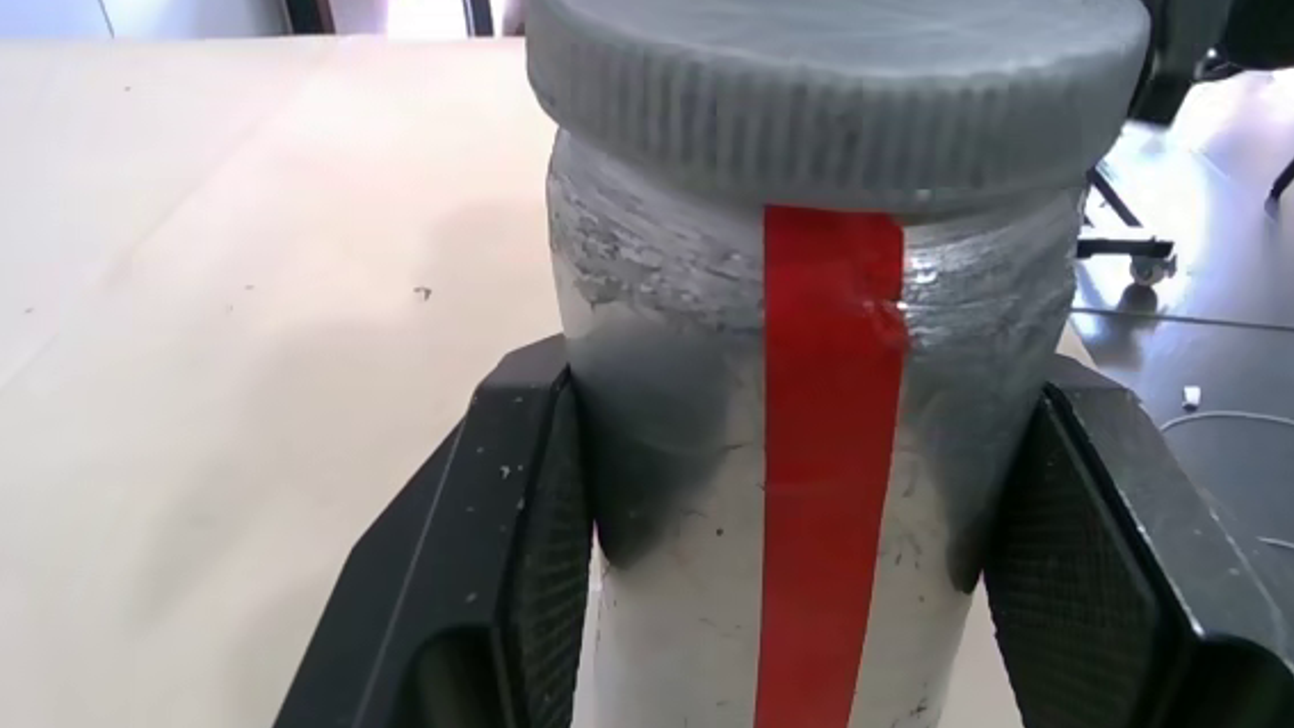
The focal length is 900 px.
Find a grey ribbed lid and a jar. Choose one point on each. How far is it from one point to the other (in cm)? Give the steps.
Grey ribbed lid: pixel (765, 53), depth ≈ 5.6 cm
Jar: pixel (840, 117), depth ≈ 5.6 cm
Gap across the image ≈ 0.6 cm
Depth gap = 5.6 − 5.6 = 0.0 cm
Straight-line distance = √(gap across the image² + depth gap²) = √(0.6² + 0.0²) = 0.6 cm
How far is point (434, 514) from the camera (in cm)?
6.5
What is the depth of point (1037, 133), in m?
0.059
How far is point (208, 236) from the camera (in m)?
0.421
